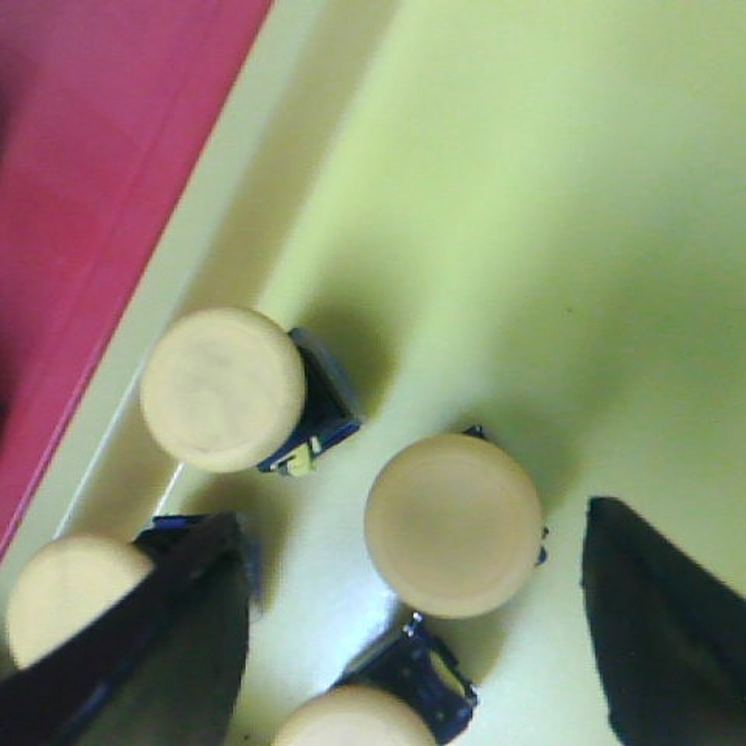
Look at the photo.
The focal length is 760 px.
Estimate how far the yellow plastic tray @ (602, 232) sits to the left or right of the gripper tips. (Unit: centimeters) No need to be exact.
right: 6 centimeters

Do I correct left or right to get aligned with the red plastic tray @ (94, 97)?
left

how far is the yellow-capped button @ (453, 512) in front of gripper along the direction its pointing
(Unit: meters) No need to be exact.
roughly 0.05 meters

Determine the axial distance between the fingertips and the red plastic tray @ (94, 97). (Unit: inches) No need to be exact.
roughly 7 inches

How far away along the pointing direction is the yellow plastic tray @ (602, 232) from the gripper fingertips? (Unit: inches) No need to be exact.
roughly 5 inches

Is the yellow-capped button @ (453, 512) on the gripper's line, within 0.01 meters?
no

